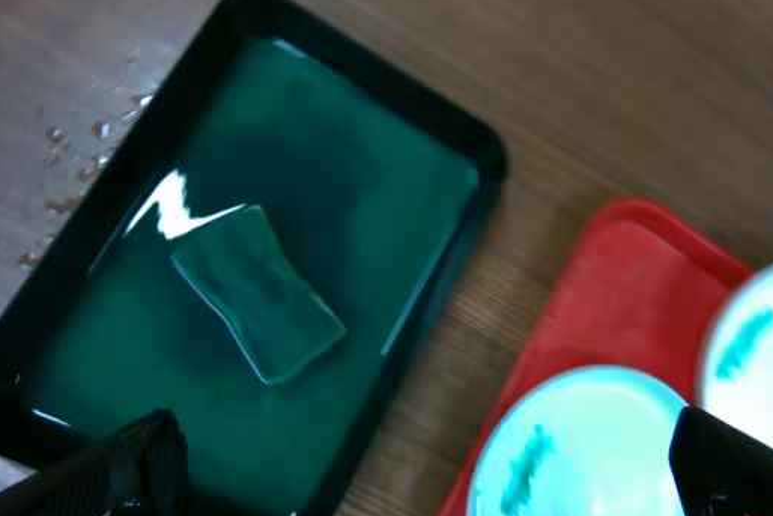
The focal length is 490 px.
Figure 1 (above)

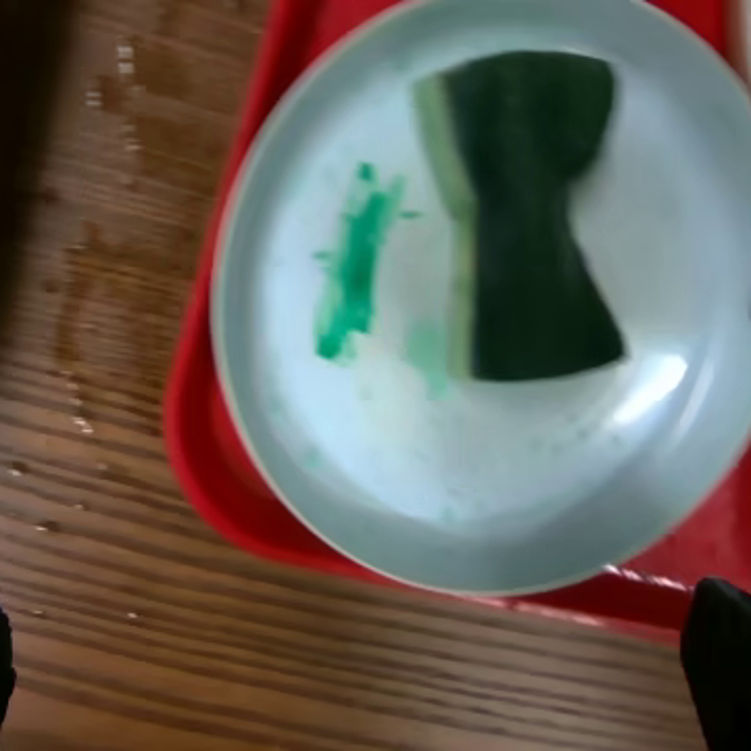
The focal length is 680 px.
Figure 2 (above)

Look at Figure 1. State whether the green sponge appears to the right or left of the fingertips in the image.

Left.

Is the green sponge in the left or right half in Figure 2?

Right.

